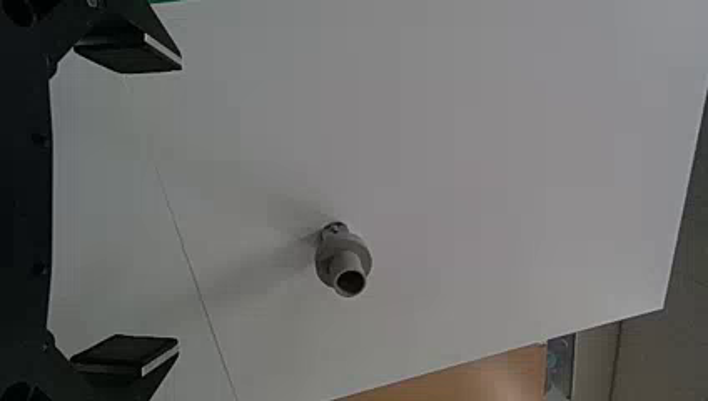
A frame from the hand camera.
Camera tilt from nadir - 22°
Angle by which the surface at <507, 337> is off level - 0°
